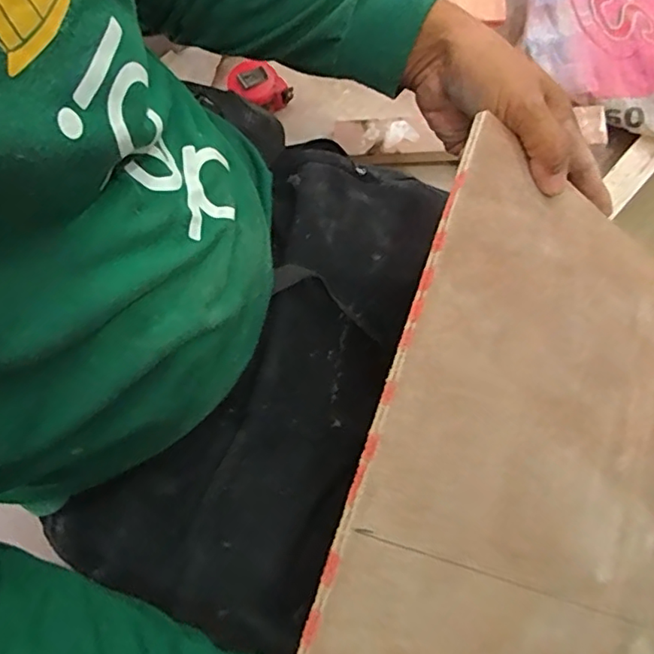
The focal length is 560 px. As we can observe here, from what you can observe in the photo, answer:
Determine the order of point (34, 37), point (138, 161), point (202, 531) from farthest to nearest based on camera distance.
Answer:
1. point (202, 531)
2. point (138, 161)
3. point (34, 37)

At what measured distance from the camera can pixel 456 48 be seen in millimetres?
375

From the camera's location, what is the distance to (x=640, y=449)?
1.520 feet

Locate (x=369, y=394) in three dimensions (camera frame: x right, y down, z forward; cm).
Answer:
(3.4, 5.4, 46.4)

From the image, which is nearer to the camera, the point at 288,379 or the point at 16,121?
the point at 16,121

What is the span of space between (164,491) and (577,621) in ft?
1.015

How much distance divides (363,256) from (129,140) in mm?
237

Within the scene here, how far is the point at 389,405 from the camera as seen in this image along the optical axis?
325 mm

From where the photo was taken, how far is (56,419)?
29.1 centimetres

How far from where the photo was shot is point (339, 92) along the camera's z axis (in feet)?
2.222

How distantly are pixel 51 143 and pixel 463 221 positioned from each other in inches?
9.40

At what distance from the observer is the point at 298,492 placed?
16.95 inches

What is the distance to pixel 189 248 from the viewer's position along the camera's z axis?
1.102 feet

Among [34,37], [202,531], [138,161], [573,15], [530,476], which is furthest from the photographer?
[573,15]

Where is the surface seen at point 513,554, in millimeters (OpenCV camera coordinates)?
(119, 145, 375)

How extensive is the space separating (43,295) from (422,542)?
248 mm

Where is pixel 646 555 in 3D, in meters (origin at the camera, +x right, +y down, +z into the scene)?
(0.250, 0.178, 0.463)

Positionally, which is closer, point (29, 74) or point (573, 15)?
point (29, 74)

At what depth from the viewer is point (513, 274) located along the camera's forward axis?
0.381m

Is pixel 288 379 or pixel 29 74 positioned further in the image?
pixel 288 379

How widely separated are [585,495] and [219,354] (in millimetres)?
280

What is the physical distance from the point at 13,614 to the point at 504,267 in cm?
36.4

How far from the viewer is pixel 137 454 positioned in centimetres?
39.7
